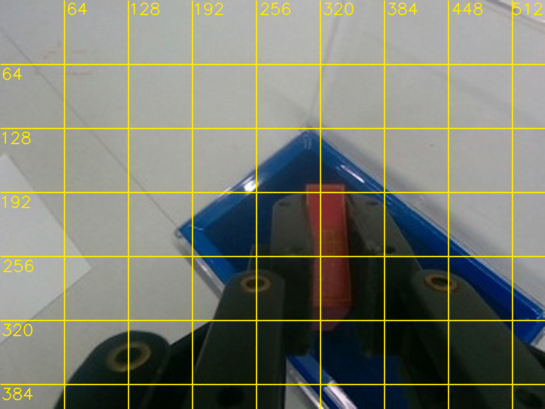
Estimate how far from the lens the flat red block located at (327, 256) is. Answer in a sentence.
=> Measured from the camera, the flat red block located at (327, 256) is 9.3 cm away.
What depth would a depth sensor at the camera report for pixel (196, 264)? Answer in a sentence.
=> The estimated depth of pixel (196, 264) from the camera is 18.0 cm.
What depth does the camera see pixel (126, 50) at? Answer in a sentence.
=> Pixel (126, 50) sits 26.9 cm from the camera.
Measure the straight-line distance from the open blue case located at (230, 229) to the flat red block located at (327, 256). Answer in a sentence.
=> A string stretched from the open blue case located at (230, 229) to the flat red block located at (327, 256) would measure 8.3 cm.
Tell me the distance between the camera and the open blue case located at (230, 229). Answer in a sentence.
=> Measured from the camera, the open blue case located at (230, 229) is 16.9 cm away.
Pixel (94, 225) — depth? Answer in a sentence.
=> Seen from the camera, pixel (94, 225) lies at a depth of 19.9 cm.
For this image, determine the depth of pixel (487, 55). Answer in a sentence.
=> The distance from the camera to pixel (487, 55) comes out to 22.3 cm.
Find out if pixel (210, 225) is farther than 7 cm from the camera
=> Yes.
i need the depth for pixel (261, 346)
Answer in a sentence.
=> The range from the camera to pixel (261, 346) is 5.6 cm.
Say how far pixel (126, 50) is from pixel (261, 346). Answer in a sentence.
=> Pixel (126, 50) and pixel (261, 346) sit about 27.1 cm from each other.
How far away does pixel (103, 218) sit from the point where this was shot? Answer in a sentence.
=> Pixel (103, 218) has a depth from the camera of 20.0 cm.
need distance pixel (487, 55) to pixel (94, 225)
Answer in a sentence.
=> A straight line from pixel (487, 55) to pixel (94, 225) would be 25.2 cm long.
